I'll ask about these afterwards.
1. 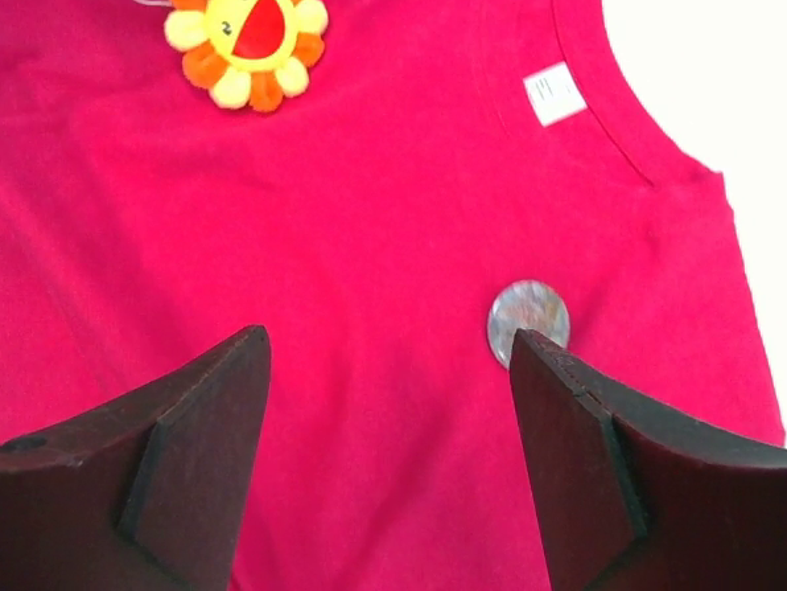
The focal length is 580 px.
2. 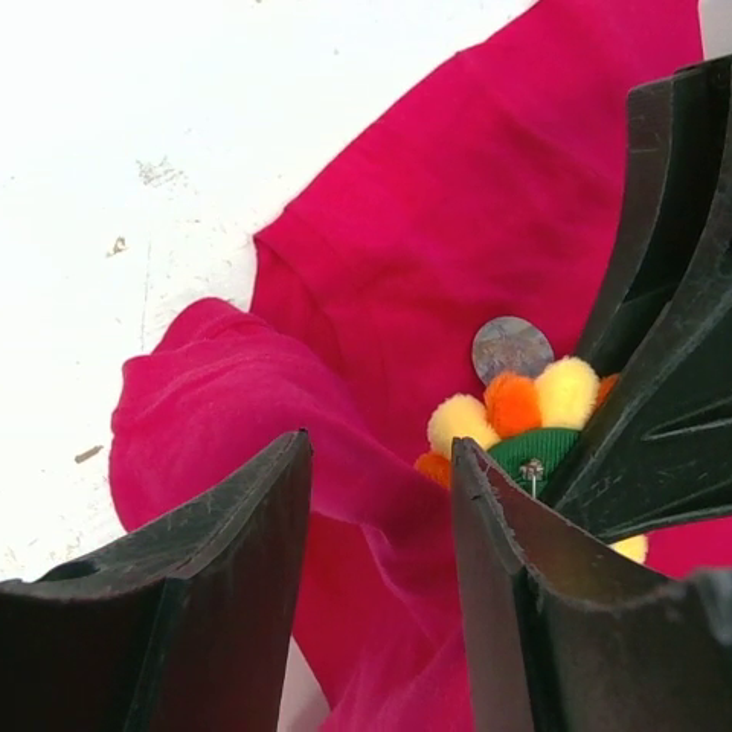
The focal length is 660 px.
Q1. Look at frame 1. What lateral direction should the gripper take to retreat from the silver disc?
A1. left

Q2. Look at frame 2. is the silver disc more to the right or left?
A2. right

